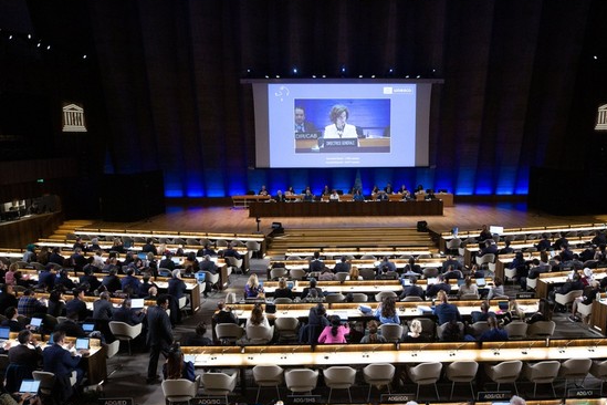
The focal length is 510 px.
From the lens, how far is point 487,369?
7.35 metres

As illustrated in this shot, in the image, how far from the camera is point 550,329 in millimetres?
8566

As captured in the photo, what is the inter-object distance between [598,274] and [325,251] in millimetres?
7615

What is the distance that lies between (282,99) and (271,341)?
14.6 metres

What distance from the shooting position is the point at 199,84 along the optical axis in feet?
75.1

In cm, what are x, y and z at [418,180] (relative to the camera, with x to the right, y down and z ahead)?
(553, -104, 2406)

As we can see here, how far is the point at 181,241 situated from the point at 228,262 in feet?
7.44

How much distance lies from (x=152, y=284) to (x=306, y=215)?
10.6m

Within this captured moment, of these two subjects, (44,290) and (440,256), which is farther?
(440,256)

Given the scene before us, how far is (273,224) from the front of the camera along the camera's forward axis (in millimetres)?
18599

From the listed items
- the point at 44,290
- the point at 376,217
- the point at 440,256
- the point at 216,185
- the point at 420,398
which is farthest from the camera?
the point at 216,185

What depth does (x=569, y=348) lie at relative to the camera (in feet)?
24.5

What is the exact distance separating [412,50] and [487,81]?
3.72m

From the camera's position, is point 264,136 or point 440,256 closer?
point 440,256

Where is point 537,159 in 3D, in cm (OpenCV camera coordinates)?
(1124, -204, 2370)

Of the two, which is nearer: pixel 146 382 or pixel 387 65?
pixel 146 382

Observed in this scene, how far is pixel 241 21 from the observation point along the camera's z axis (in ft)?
72.2

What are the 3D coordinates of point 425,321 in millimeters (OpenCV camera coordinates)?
(2123, 2070, 8738)

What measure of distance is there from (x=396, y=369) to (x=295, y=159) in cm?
1571

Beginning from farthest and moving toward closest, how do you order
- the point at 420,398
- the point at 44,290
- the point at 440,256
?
1. the point at 440,256
2. the point at 44,290
3. the point at 420,398

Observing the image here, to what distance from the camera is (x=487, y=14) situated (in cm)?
2177

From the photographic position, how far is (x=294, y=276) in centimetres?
1243

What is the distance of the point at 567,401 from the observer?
5.70 metres
